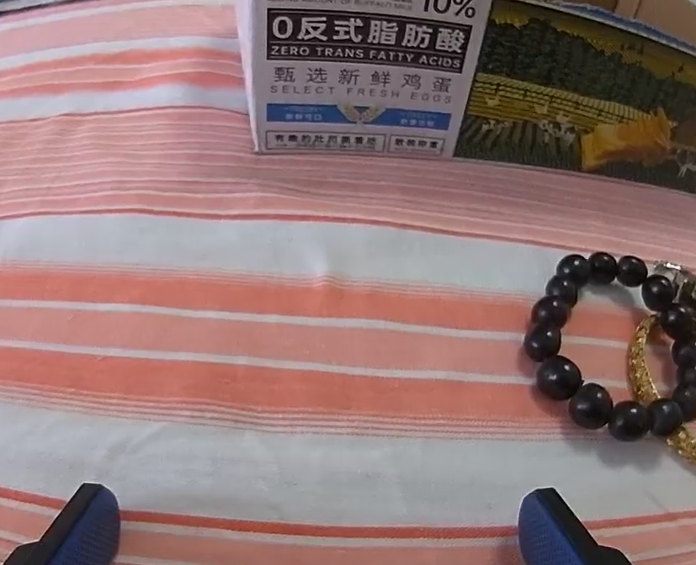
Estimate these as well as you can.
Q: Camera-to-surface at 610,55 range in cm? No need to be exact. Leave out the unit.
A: 19
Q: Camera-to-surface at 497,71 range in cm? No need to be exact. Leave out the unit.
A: 19
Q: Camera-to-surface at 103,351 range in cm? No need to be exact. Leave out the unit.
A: 14
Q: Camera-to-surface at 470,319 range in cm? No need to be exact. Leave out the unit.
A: 16
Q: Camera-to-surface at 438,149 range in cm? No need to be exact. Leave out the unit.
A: 22
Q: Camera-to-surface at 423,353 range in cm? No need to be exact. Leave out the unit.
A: 15
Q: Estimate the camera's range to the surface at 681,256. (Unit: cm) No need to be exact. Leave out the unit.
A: 21
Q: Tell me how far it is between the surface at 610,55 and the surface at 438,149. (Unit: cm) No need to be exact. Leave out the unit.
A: 9
